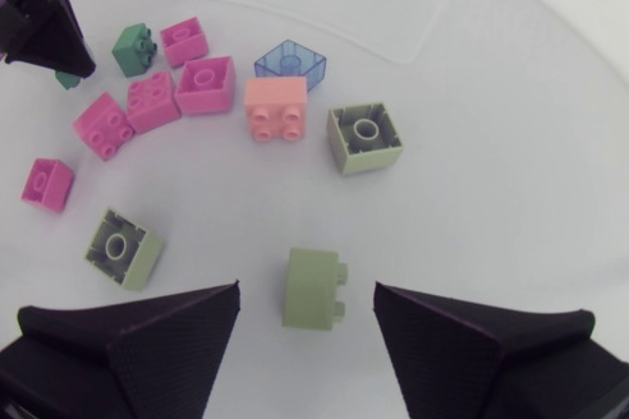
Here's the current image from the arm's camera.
0.36 inches of clearance, enough for the lime brick seen at (317, 275)? Write 1 for yes and 0 for no.
=> 0
Give the true size of the lime brick seen at (317, 275) along its longest axis. In inches, please. Digits only.
=> 1.2
What's the depth of the lime brick seen at (317, 275) in this frame? In inches, please. Digits only.
=> 4.4
